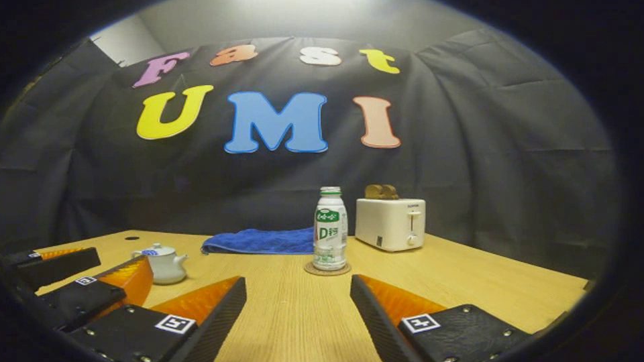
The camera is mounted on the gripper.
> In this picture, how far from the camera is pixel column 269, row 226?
65.7 centimetres.
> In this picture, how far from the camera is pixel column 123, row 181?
49.2 centimetres.
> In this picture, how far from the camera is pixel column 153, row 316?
4.3 centimetres.
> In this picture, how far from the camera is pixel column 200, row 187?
62.1 centimetres.
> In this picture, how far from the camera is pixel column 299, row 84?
70.5 centimetres.
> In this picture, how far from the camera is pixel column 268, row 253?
44.9 centimetres.
